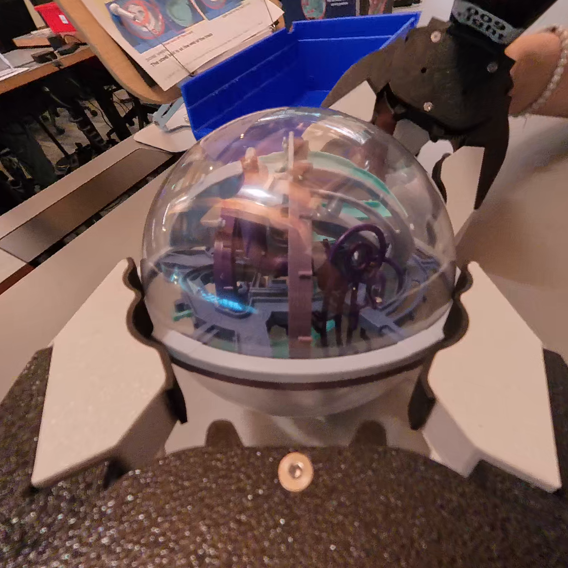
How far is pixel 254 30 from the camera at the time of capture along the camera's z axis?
42.9 centimetres

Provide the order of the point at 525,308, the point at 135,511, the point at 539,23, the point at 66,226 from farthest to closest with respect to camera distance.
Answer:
1. the point at 539,23
2. the point at 66,226
3. the point at 525,308
4. the point at 135,511

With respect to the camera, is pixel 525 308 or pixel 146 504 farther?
pixel 525 308

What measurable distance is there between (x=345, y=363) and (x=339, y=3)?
26.94 inches

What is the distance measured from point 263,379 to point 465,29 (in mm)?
234

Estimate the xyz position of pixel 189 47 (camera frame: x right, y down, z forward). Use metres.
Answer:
(-0.121, -0.308, 0.369)

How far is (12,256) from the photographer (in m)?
0.369

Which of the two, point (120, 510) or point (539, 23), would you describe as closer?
point (120, 510)

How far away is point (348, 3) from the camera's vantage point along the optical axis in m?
0.497

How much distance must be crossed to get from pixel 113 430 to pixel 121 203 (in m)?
0.439

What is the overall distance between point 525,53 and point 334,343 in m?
0.283

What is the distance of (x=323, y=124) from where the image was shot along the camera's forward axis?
0.365 ft

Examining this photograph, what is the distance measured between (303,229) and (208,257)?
1.37 inches

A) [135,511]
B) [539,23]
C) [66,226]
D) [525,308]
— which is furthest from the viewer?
[539,23]

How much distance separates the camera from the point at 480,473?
5.5 centimetres

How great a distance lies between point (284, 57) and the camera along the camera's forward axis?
47.0cm

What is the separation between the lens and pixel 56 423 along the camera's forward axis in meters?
0.064

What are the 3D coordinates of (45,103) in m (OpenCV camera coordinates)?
(-1.050, -0.802, 1.296)

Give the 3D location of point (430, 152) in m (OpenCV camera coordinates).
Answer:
(0.184, -0.165, 0.344)

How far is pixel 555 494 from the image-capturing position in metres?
0.050

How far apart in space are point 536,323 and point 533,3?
7.18 inches

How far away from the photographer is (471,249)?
24.2cm
